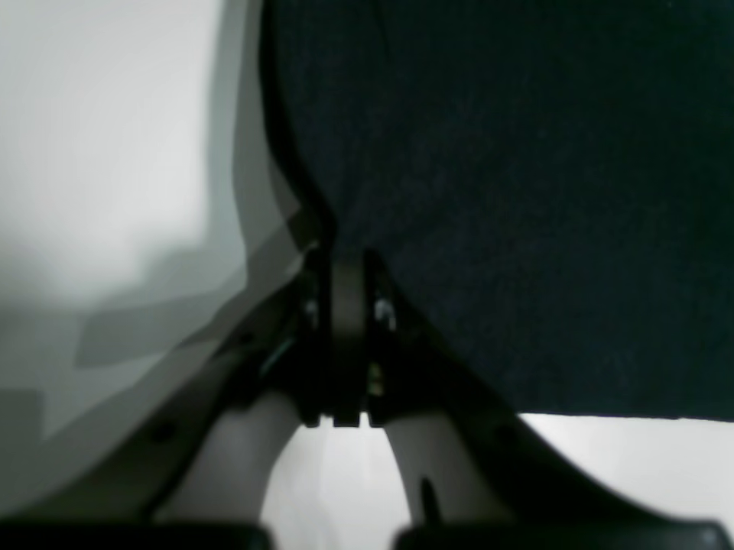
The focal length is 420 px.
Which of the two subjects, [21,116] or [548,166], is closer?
[21,116]

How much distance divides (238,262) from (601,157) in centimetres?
12.7

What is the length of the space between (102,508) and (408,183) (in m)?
0.108

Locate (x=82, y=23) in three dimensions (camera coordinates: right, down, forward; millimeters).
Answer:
(-77, -68, 107)

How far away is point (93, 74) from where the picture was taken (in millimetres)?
108

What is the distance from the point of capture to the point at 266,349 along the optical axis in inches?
3.08

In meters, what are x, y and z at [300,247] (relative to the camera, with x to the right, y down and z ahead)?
(-0.020, -0.008, 0.125)

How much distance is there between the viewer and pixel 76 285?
4.18 inches

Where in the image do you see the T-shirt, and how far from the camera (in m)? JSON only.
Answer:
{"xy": [566, 190], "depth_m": 0.145}

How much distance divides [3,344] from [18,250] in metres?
0.025

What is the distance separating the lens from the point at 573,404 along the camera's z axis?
0.474 feet

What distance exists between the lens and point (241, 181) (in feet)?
0.396

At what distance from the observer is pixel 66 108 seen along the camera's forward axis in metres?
0.106

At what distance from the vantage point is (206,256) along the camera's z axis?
0.385ft

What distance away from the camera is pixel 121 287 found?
4.32 inches

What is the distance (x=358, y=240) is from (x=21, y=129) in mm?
95
